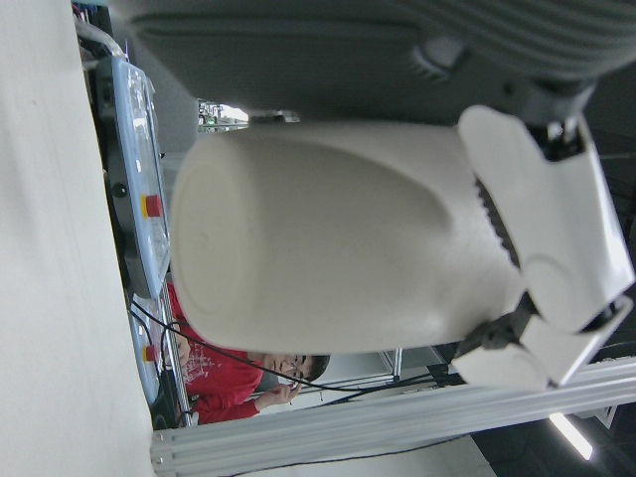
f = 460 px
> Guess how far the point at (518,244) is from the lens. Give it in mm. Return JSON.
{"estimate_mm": 90}
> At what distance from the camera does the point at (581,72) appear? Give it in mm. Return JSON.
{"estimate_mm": 62}
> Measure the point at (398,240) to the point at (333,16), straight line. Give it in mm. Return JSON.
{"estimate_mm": 47}
